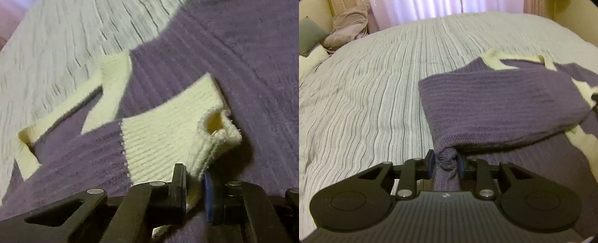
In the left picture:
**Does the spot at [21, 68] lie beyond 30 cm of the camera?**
yes

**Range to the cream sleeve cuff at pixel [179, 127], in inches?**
Roughly 6.8 in.

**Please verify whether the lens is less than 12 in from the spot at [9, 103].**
no

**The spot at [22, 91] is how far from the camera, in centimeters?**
Maybe 50.1 cm.

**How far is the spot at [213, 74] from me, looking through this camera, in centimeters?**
It's 17.8 cm away.

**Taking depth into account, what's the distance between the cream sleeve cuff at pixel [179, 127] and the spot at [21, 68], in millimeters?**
I'd say 532 mm.

